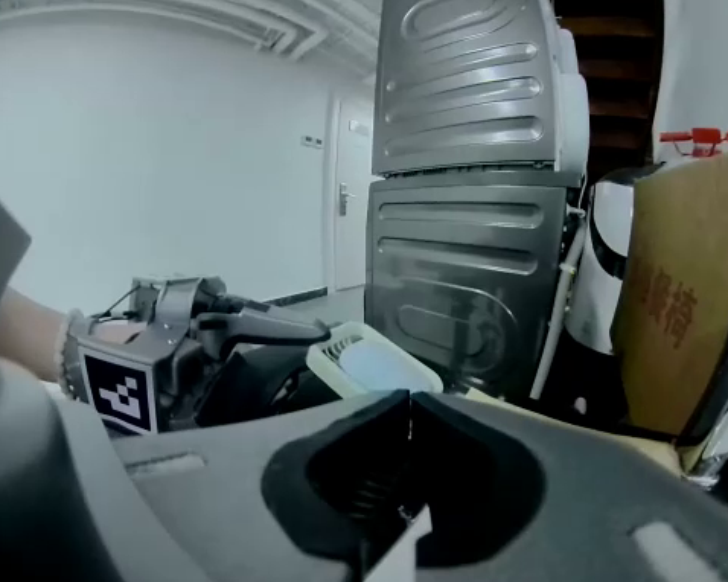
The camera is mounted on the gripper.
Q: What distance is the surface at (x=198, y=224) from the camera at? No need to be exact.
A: 5 feet.
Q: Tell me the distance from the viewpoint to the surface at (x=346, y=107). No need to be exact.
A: 7 feet.
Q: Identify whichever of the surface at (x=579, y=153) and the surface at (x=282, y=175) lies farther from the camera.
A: The surface at (x=282, y=175).
